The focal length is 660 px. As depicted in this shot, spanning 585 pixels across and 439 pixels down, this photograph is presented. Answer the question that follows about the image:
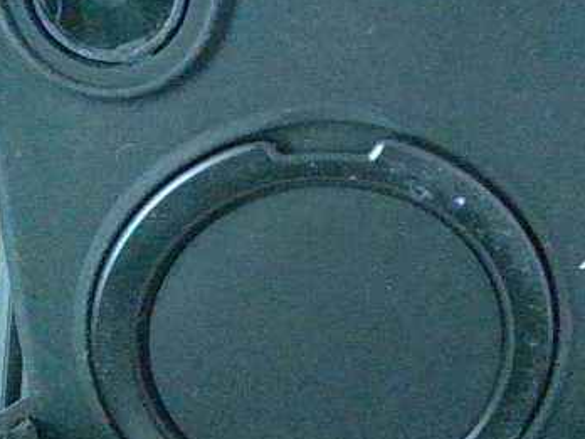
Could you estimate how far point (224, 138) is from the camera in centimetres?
6.8

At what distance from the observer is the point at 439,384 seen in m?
0.077

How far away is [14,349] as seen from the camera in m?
0.296

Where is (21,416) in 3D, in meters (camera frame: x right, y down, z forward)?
(-0.033, 0.024, 0.081)

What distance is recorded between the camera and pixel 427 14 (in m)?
0.064

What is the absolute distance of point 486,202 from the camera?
2.74 inches

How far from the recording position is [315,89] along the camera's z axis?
66mm

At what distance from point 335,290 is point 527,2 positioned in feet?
0.118

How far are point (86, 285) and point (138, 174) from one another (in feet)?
0.046

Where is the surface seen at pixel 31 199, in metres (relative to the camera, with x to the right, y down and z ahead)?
(-0.028, -0.002, 0.072)

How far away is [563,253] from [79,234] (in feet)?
0.176

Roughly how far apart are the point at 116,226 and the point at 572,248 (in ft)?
0.164

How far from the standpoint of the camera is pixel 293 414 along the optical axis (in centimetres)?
7.9

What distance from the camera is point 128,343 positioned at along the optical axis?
0.076 m

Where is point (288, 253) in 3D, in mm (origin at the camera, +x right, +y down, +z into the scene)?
(0, 4, 73)

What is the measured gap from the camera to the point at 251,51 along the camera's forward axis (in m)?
0.065

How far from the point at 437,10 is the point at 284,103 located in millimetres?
18
